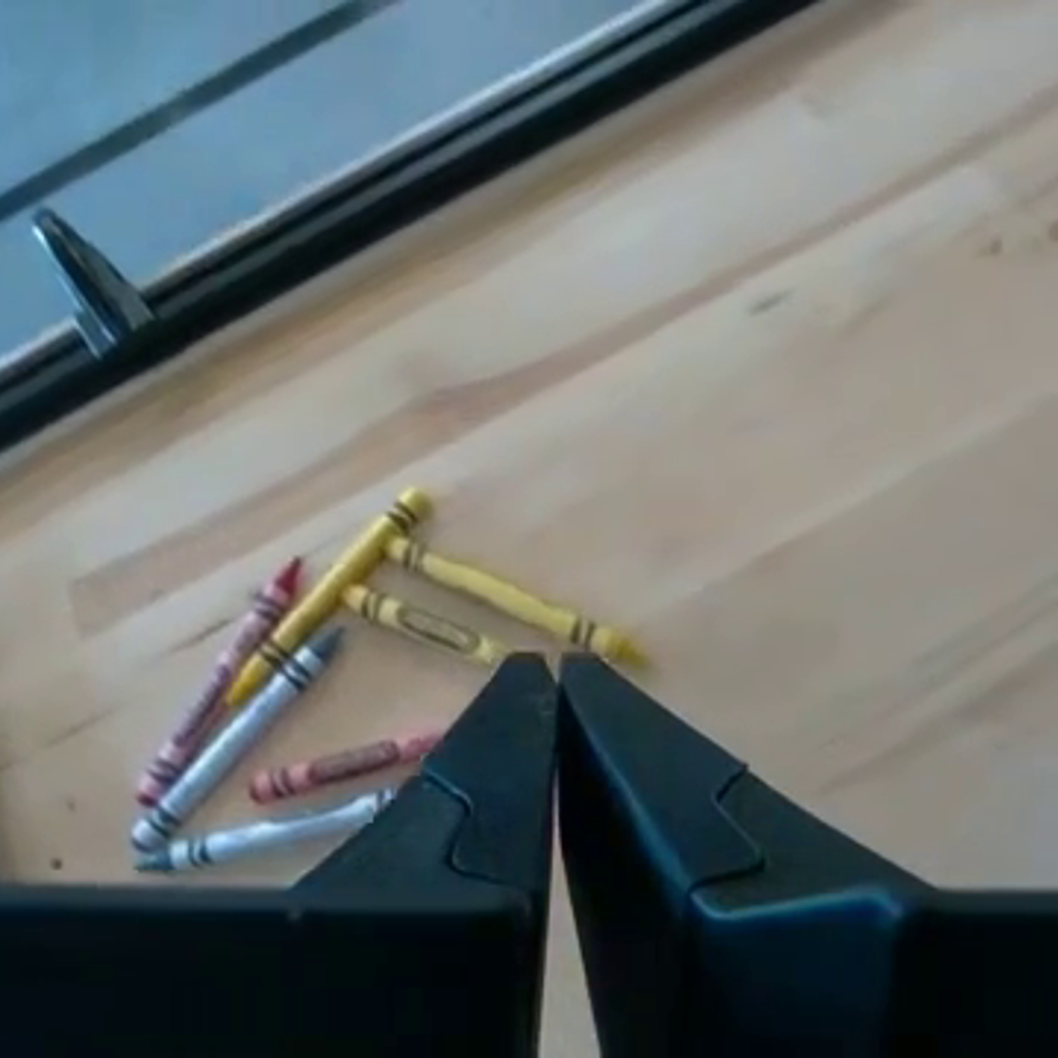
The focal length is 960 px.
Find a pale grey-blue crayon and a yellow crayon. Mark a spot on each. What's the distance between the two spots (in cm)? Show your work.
Pale grey-blue crayon: at (157, 824), depth ≈ 29.5 cm
Yellow crayon: at (412, 509), depth ≈ 31.8 cm
Difference across the image ≈ 12.6 cm
Depth difference = 31.8 − 29.5 = 2.3 cm
Distance = √(difference across the image² + depth difference²) = √(12.6² + 2.3²) = 12.8 cm
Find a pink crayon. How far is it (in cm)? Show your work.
Pixel: (183, 745)
Edge pixels: (143, 804), (299, 558)
Size in pixels = √((299 − 143)² + (804 − 558)²) = 291 px
Physical size ≈ 9.2 cm
Depth = focal length × physical size / size in pixels = 960 × 9.2 / 291 = 30.4 cm
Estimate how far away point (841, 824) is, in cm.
25.6
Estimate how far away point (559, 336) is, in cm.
33.6
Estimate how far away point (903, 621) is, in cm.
27.3
